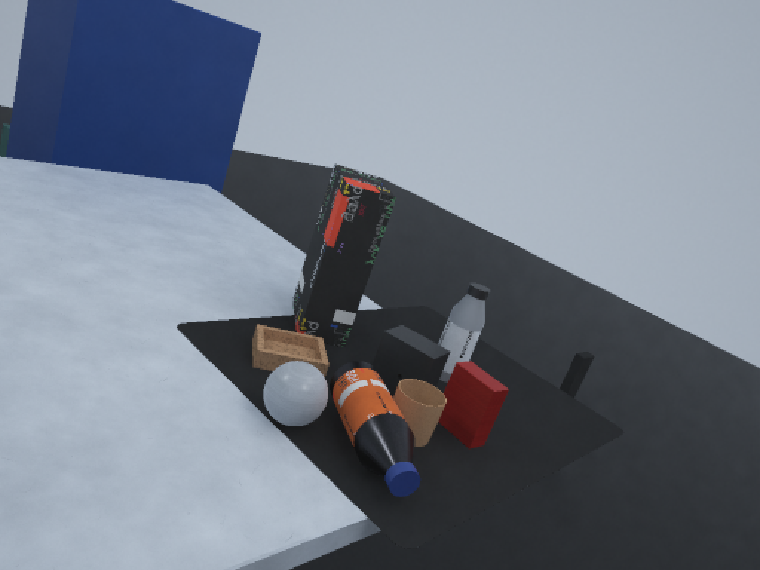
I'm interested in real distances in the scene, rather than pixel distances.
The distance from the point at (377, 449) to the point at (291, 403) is 3.8 inches.
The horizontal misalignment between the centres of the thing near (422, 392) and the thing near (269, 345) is 7.1 inches.
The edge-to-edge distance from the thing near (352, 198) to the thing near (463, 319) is 5.0 inches.
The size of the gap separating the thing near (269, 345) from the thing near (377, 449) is 1.9 inches.
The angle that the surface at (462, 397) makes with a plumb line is 0 degrees.
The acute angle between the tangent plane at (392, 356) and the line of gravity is 0 degrees.
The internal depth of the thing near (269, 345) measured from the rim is 0.6 inches.
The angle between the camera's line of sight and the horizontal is 17 degrees.
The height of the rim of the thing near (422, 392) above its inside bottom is 1.9 inches.
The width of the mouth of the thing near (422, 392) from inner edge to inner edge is 2.1 inches.
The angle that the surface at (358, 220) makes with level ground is 90 degrees.
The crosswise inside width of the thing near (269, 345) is 2.2 inches.
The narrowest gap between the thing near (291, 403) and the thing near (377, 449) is 0.7 inches.
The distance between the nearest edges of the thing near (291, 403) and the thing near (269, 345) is 2.6 inches.
